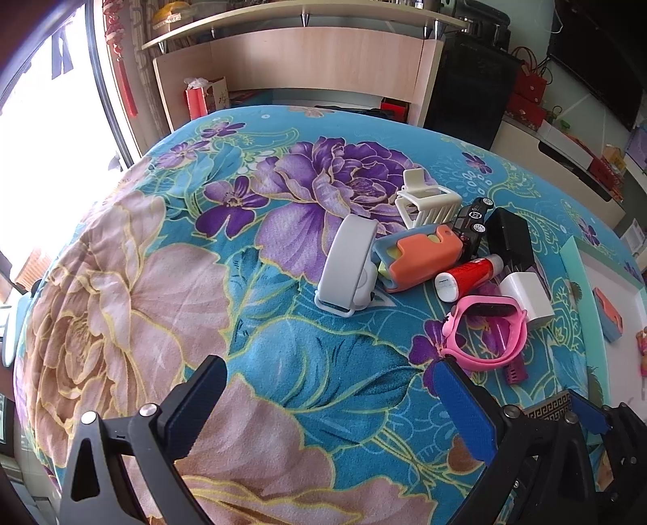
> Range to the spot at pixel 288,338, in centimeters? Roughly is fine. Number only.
14
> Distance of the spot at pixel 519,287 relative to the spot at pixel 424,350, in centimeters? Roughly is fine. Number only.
9
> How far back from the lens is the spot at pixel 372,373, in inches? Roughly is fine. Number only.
5
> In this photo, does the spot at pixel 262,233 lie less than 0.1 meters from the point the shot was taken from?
No.
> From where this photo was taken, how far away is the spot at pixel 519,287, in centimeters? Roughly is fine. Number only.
15
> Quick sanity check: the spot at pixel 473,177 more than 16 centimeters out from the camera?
Yes.
